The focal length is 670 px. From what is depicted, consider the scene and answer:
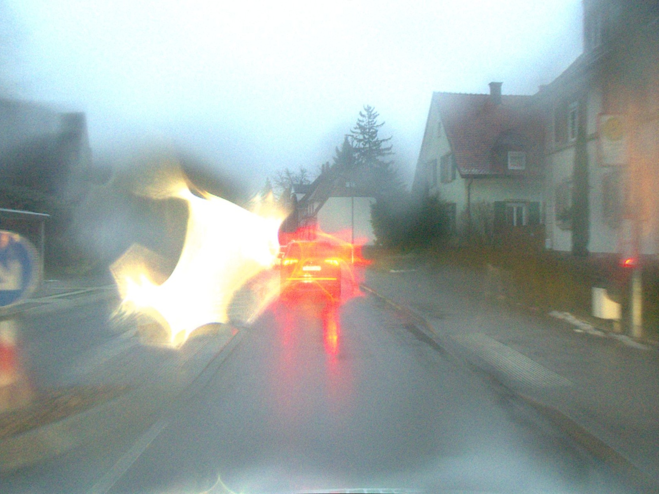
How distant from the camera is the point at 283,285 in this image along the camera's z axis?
61.2 feet

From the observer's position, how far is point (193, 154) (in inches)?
471

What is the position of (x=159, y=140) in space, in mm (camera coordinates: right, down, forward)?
(-2944, -1763, 11609)

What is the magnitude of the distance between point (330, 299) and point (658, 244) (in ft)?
29.5

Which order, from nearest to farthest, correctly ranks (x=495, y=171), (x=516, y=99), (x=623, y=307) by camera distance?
(x=623, y=307)
(x=495, y=171)
(x=516, y=99)

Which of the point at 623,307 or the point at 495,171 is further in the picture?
the point at 495,171

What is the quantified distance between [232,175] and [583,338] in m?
6.49

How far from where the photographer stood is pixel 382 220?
35.5m

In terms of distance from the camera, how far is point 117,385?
6.52 meters

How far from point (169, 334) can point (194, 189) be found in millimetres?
2453

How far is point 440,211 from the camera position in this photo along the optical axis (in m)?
34.2

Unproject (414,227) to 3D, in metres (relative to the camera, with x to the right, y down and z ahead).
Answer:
(4.33, -0.95, 33.66)

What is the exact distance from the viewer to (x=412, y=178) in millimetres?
40795

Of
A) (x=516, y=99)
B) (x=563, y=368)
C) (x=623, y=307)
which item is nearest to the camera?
(x=563, y=368)

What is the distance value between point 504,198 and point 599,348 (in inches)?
1110

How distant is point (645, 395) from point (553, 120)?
2012 centimetres

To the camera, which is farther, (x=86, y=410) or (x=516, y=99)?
(x=516, y=99)

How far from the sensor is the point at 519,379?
7.75m

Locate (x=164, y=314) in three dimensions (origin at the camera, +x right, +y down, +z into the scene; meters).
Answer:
(-2.89, 1.12, 11.73)

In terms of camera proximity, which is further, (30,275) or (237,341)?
(237,341)

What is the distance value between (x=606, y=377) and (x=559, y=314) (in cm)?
558

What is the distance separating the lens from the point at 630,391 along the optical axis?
21.6ft

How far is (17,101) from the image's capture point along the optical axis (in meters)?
21.6
